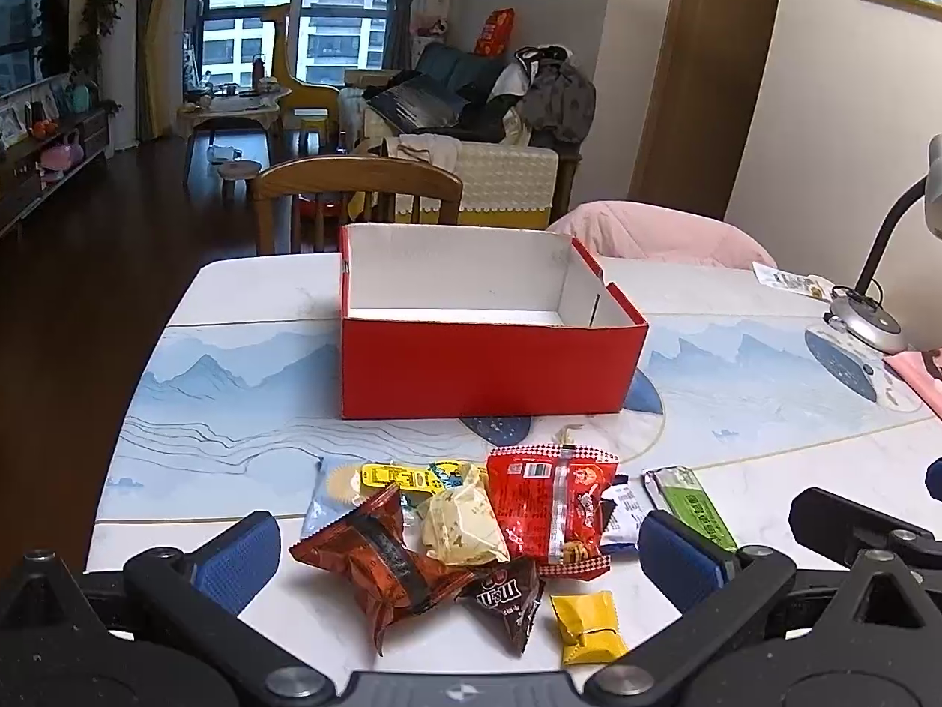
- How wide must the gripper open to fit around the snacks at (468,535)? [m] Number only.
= 0.054
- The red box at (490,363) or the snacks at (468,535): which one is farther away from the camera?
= red box
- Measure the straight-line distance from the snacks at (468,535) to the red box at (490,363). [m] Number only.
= 0.177
